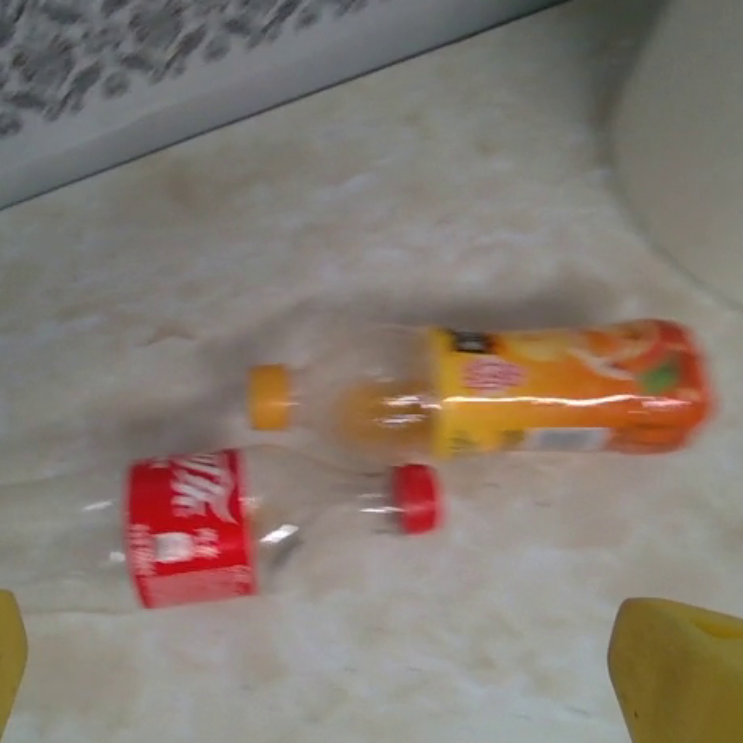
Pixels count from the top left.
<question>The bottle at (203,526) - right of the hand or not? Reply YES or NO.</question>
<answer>NO</answer>
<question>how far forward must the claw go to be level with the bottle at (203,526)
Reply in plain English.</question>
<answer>Counting only the direction the gripper points, the bottle at (203,526) is ahead of the jaw tips by 12.3 cm.</answer>
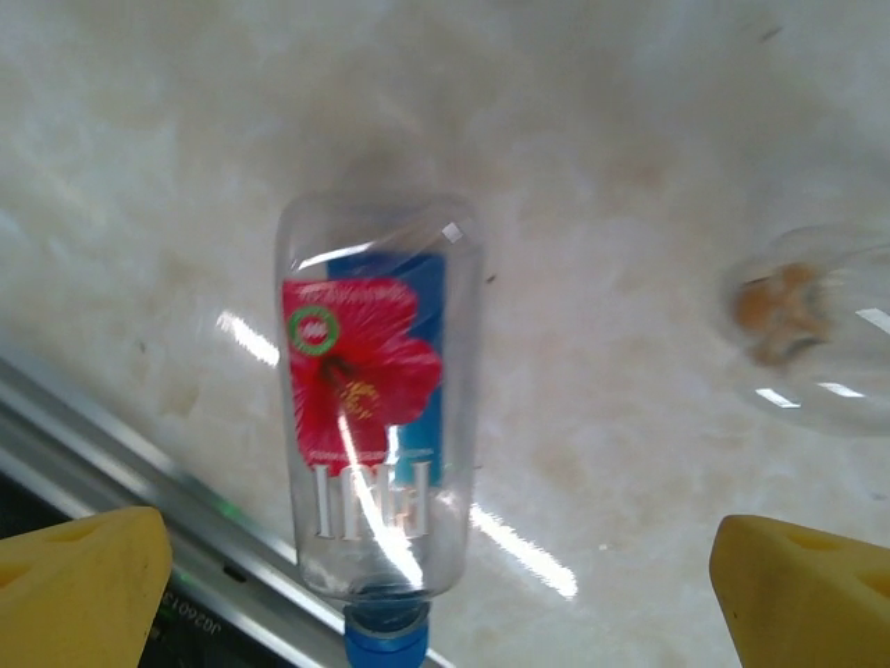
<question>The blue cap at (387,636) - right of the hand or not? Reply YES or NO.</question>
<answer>NO</answer>
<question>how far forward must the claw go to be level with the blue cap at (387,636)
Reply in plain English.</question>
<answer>Counting only the direction the gripper points, the blue cap at (387,636) is ahead of the jaw tips by 4.8 cm.</answer>
